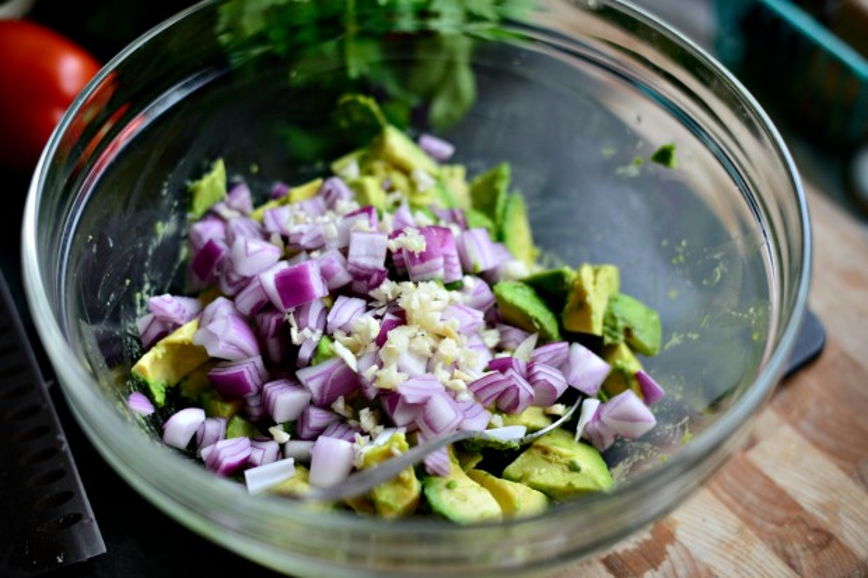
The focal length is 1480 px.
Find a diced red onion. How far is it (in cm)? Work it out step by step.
Location: (619, 420)
Edges: (587, 437), (647, 406)
Size in the image = √((647 − 587)² + (437 − 406)²) = 68 px
True size ≈ 2.0 cm
Depth = focal length × true size ÷ size in the image = 1480 × 2.0 ÷ 68 = 43.5 cm
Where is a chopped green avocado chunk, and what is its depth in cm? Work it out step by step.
Location: (560, 468)
Edges: (510, 463), (611, 475)
Size in the image = √((611 − 510)² + (475 − 463)²) = 102 px
True size ≈ 2.9 cm
Depth = focal length × true size ÷ size in the image = 1480 × 2.9 ÷ 102 = 42.1 cm
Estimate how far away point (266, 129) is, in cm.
50.4
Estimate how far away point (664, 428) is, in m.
0.448
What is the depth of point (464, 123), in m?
0.525
